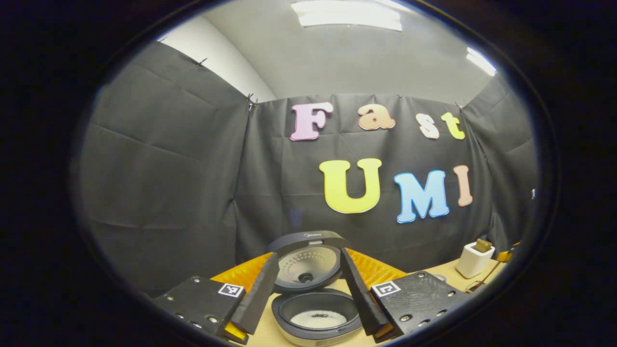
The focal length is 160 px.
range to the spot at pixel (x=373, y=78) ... 189.1 cm.
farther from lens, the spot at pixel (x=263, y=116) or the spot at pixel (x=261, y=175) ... The spot at pixel (x=263, y=116).
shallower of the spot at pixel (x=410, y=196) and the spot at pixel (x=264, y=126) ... The spot at pixel (x=410, y=196).
